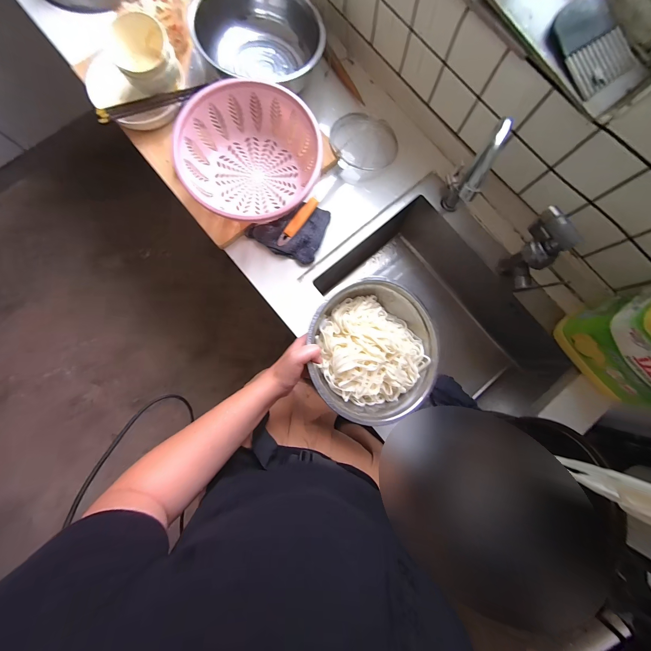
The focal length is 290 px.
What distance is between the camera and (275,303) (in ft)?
2.191

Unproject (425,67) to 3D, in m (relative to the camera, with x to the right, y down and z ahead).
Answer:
(0.220, -0.566, 0.628)

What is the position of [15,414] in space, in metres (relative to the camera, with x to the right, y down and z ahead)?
(-1.496, 0.430, 1.381)

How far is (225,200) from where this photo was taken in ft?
2.152

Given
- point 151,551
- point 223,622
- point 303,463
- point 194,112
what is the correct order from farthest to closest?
point 194,112 > point 303,463 > point 151,551 > point 223,622

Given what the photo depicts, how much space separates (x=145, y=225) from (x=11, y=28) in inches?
29.26

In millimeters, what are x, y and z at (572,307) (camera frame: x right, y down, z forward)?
(582, -42, 674)

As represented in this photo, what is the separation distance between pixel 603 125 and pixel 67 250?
2069mm

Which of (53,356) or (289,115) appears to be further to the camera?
(53,356)

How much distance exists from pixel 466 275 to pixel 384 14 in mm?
674

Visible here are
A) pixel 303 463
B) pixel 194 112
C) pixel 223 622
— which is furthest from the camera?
pixel 194 112

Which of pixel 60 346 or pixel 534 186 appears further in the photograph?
pixel 60 346

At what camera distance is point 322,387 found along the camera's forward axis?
417mm

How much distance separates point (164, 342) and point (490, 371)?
149.5 cm

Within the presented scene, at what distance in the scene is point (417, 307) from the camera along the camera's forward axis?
475mm

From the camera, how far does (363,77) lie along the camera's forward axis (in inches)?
29.78

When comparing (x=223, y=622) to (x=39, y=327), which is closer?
(x=223, y=622)

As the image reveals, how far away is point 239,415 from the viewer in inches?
14.95

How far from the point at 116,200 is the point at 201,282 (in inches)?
22.70

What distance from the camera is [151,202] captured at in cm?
144.9

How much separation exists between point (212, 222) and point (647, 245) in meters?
0.914

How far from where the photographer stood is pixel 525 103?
520 millimetres

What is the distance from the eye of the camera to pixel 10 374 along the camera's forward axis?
1.436 metres
